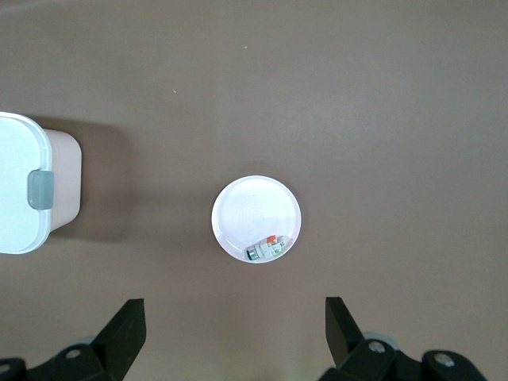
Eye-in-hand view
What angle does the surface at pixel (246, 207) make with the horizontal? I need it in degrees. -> 1 deg
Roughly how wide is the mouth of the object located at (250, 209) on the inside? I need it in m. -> 0.168 m
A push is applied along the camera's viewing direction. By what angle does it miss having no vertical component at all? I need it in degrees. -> 82 deg
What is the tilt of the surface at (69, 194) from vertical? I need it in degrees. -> 12 deg
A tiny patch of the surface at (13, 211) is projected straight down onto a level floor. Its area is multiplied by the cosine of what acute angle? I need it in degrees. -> 2 deg
